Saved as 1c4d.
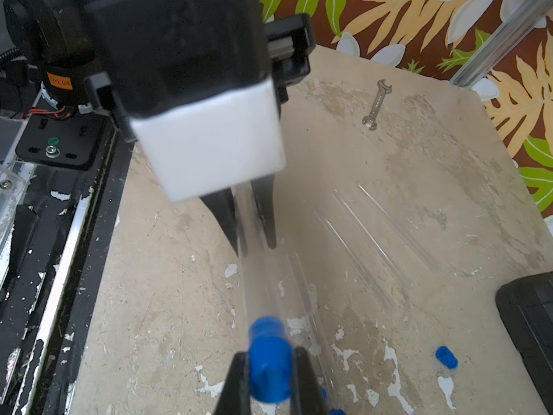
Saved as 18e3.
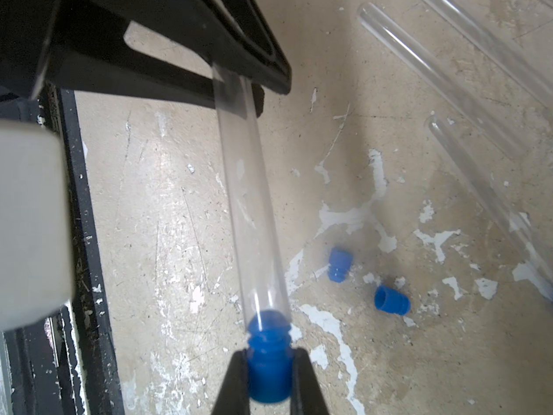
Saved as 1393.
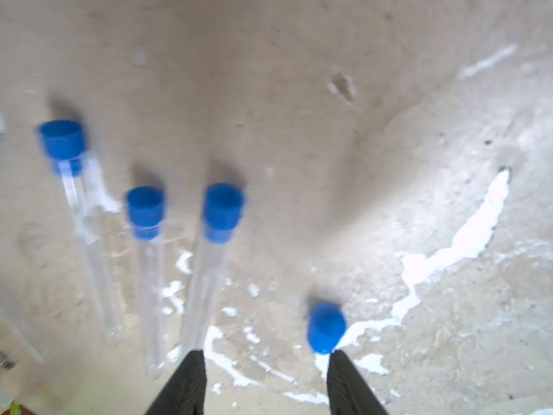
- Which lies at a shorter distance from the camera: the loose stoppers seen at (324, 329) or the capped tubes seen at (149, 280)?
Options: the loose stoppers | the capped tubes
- the loose stoppers
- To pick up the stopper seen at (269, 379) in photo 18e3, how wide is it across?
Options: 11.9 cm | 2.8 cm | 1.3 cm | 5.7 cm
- 1.3 cm
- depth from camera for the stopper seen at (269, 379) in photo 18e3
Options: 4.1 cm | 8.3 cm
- 8.3 cm
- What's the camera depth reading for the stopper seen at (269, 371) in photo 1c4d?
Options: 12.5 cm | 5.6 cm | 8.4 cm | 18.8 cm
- 8.4 cm
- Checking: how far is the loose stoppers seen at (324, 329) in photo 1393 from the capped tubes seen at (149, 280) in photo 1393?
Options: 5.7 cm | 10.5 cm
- 10.5 cm
